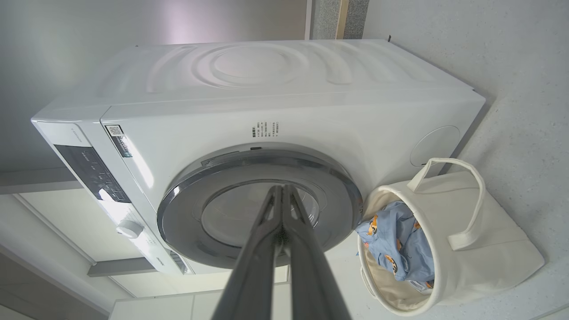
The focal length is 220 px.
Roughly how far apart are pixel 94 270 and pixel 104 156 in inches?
84.61

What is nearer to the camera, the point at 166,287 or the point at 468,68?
the point at 468,68

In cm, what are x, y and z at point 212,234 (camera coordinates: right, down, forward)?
(-19.8, 21.2, 61.7)

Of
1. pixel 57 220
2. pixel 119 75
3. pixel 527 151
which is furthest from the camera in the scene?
pixel 57 220

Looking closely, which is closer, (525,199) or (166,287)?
(525,199)

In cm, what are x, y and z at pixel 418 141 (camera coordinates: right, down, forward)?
(29.3, -3.8, 46.9)

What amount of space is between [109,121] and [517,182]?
29.22 inches

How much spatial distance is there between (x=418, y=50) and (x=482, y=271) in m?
0.58

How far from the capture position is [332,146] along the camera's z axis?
1.452ft

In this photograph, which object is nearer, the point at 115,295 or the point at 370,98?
the point at 370,98

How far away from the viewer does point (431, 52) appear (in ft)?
1.91

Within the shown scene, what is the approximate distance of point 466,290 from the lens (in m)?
0.35

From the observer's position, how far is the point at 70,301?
194.0cm

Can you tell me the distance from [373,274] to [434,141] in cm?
38.3

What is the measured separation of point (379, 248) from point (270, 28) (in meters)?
1.11

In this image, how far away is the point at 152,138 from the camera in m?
0.38

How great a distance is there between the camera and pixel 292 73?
48.8cm

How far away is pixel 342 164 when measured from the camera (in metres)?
0.48

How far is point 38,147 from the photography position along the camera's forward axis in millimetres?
1192

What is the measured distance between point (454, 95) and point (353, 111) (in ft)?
0.72

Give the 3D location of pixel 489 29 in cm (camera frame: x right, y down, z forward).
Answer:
(42.6, -26.8, 42.7)

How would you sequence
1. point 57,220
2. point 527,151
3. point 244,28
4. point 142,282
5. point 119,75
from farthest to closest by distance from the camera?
point 142,282 → point 57,220 → point 244,28 → point 119,75 → point 527,151

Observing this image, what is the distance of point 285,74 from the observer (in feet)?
1.57
